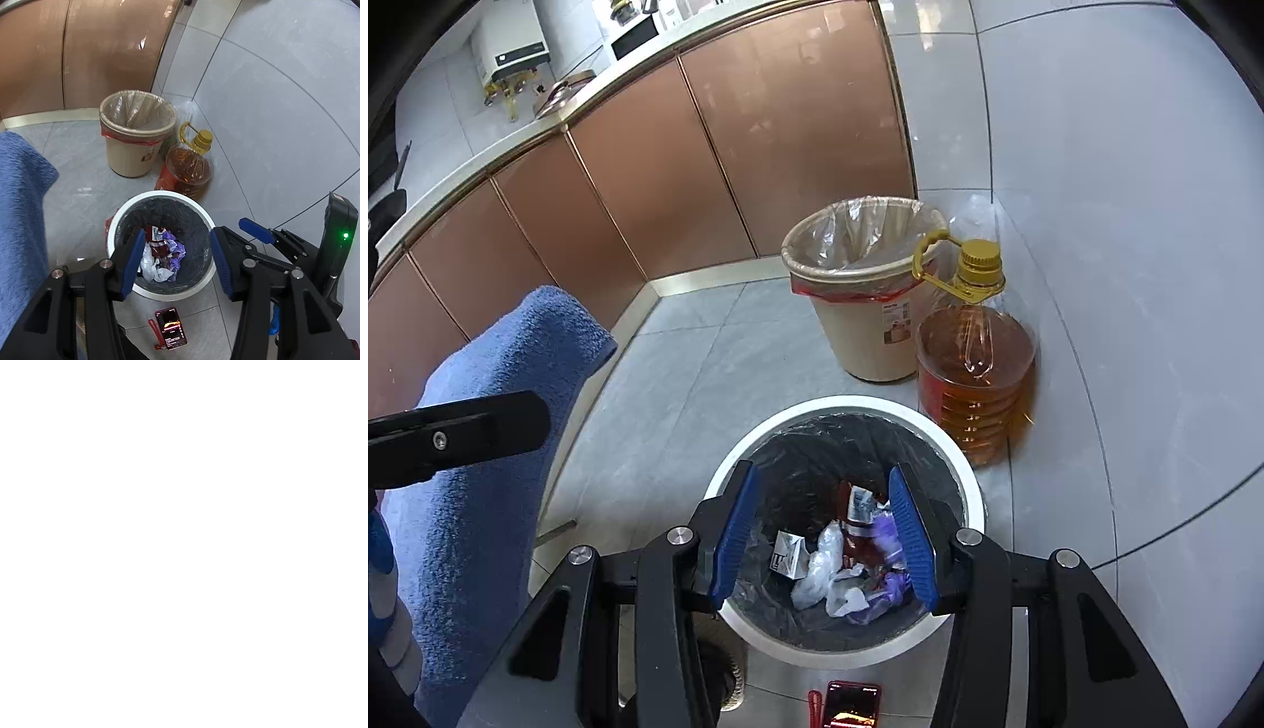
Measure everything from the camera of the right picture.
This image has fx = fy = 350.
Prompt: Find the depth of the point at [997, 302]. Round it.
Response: 15 inches

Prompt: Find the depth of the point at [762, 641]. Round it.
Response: 8 inches

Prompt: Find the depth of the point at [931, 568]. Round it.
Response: 3 inches

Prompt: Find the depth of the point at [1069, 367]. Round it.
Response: 11 inches

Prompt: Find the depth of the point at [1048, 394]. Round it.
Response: 13 inches

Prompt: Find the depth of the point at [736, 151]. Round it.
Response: 27 inches

